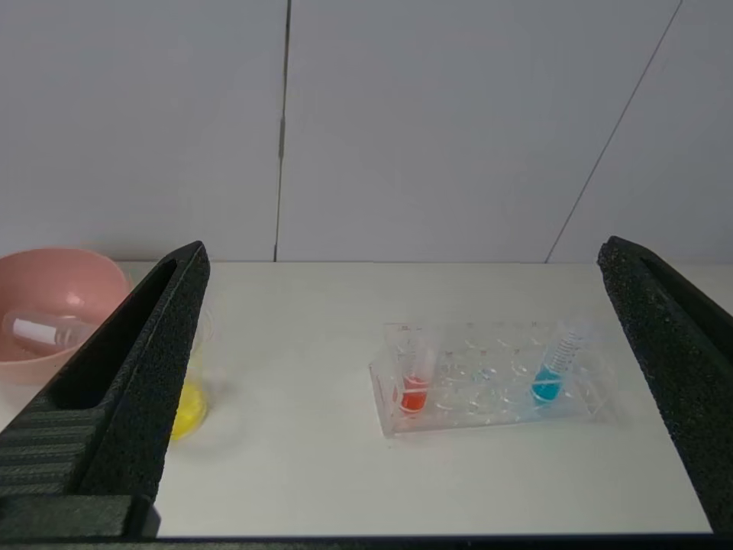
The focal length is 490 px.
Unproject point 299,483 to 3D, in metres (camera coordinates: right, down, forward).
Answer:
(-0.060, 0.187, 0.441)

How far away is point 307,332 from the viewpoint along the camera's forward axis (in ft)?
1.868

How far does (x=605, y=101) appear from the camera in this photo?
22.31 inches

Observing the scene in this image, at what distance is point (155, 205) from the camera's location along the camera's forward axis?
1.824 feet

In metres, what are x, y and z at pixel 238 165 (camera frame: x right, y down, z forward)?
(-0.140, -0.120, 0.540)

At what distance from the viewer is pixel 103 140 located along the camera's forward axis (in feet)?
1.620

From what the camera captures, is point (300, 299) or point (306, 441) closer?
point (306, 441)

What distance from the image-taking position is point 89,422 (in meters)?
0.070

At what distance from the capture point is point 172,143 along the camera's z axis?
510 mm

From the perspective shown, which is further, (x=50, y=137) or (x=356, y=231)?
(x=356, y=231)

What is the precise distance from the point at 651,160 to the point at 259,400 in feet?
1.878

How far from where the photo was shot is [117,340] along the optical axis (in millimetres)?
85

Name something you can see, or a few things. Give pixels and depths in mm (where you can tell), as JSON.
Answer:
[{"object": "rack", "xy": [485, 390], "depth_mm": 531}, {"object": "clear empty-looking tube", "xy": [45, 333]}]

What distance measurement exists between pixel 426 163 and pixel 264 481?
1.252ft

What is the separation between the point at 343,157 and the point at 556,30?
257 mm

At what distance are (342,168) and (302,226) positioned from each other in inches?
3.64

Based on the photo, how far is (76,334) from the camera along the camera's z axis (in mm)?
490

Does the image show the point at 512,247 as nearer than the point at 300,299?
No
